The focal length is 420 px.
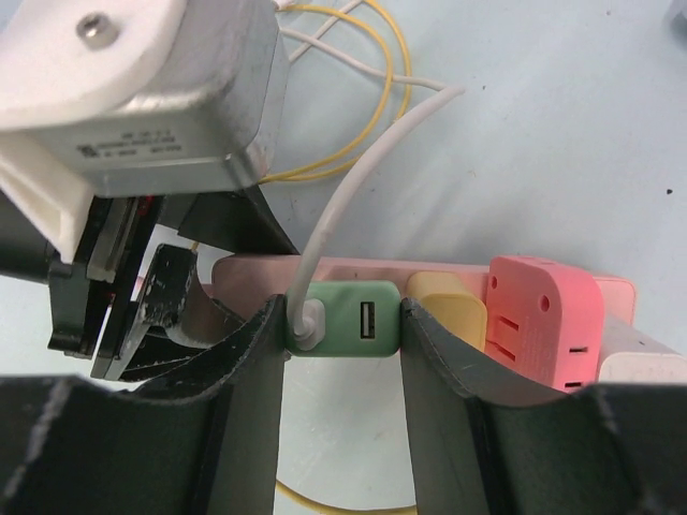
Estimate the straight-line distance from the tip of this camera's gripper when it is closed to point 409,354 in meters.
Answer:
0.037

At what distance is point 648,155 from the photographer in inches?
9.14

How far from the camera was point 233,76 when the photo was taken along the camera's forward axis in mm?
71

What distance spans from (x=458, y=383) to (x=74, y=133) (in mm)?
83

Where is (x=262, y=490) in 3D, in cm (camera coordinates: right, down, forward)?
(-2.0, 5.7, 10.0)

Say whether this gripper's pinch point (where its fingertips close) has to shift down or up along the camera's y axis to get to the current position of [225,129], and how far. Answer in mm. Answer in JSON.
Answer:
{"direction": "up", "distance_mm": 40}

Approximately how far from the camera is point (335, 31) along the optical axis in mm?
265

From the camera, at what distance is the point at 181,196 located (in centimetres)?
18.1

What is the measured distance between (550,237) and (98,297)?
21.7cm

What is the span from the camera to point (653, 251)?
0.732 ft

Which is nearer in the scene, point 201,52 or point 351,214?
point 201,52

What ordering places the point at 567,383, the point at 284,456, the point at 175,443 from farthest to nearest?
the point at 284,456 → the point at 567,383 → the point at 175,443

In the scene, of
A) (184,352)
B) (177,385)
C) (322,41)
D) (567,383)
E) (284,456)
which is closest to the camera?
(177,385)

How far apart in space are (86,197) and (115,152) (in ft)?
0.070

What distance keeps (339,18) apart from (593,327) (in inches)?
9.20

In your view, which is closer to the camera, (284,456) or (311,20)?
(284,456)

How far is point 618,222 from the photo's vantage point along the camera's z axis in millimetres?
228

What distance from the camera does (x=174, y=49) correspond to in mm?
69

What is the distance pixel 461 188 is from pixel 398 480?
0.163m

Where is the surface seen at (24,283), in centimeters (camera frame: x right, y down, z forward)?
(-19.8, 1.8, 25.7)

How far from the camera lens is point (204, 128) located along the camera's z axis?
0.242 feet

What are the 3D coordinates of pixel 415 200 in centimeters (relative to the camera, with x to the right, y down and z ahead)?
(4.1, -3.2, 24.1)

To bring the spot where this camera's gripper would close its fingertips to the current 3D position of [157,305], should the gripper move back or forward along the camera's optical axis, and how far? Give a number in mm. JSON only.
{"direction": "back", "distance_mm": 29}

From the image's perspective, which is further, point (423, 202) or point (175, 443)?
point (423, 202)

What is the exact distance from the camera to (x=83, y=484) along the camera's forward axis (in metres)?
0.039

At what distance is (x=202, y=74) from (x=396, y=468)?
8.36 inches

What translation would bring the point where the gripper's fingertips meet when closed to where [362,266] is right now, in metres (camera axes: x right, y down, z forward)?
(0.010, -0.012, 0.052)
